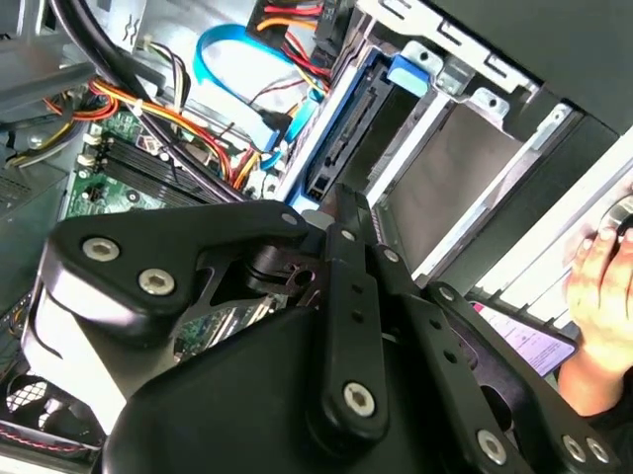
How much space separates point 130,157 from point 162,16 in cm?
11.1

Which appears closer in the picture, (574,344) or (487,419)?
(487,419)

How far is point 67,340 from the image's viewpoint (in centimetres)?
7.2

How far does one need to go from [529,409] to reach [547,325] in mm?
410

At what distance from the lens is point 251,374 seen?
0.068 meters

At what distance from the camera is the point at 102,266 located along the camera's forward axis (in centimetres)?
6.9

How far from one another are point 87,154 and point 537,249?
0.418 meters

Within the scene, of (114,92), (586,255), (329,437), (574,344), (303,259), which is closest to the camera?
(329,437)

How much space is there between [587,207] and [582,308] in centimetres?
10.4

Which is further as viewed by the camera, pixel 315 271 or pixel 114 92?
pixel 114 92

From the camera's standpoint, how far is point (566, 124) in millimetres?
155

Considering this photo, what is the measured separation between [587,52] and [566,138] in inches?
1.24

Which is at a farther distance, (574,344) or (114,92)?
(574,344)

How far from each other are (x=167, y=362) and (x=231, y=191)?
20.6 centimetres

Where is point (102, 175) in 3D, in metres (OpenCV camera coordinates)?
(-0.185, -0.052, 0.336)

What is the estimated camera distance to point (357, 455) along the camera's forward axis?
0.203ft

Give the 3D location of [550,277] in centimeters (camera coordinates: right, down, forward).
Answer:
(24.4, 4.5, 40.4)

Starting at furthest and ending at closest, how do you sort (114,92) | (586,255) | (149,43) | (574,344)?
(574,344)
(586,255)
(149,43)
(114,92)

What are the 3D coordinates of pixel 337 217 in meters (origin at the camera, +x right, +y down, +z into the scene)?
(0.008, -0.006, 0.137)

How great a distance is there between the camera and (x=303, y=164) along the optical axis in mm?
191

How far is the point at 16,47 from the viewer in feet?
0.636

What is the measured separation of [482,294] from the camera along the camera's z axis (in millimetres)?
416

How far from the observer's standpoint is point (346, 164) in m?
0.183
